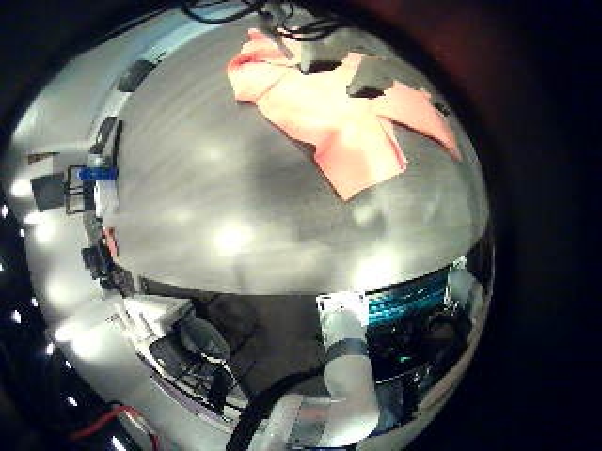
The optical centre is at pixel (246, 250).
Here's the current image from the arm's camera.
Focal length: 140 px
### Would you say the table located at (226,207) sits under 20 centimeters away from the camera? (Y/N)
N

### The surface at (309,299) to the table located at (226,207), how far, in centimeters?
~116.5 centimeters

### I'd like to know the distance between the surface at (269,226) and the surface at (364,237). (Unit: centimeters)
~17.1 centimeters

